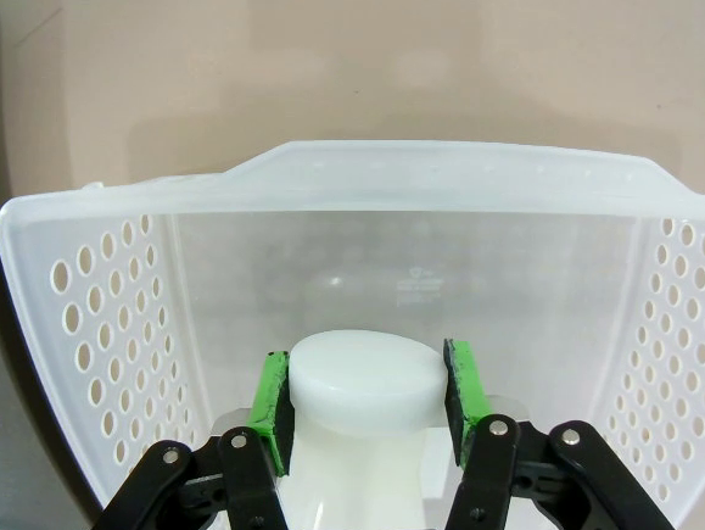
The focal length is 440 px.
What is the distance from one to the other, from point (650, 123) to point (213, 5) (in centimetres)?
16.8

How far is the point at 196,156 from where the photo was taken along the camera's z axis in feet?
0.480

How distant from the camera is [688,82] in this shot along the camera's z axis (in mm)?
132

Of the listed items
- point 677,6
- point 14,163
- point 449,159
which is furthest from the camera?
point 14,163

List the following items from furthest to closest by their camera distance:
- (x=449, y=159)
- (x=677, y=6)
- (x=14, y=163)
(x=14, y=163)
(x=677, y=6)
(x=449, y=159)

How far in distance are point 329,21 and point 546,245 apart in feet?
0.369

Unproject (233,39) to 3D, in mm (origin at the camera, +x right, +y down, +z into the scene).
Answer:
(-40, -76, 132)

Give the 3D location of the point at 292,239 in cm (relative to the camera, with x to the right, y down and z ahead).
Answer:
(-2.1, -0.9, 15.6)

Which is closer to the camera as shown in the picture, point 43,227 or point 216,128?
point 43,227

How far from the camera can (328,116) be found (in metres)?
0.142

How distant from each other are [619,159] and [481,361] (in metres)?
0.119

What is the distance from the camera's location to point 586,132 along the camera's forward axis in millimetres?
142

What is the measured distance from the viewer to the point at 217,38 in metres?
0.132

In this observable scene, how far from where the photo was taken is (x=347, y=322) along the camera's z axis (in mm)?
169

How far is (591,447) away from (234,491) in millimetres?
83

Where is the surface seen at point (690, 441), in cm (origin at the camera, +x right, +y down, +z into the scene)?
(12.6, 6.5, 12.0)

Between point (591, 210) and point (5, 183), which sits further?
point (5, 183)

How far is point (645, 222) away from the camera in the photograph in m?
0.151

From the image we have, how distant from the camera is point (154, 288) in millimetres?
147

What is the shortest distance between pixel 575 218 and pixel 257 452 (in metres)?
0.137

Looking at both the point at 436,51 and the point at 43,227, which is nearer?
the point at 43,227

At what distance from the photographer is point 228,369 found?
0.579ft

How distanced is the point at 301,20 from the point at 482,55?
0.062 meters
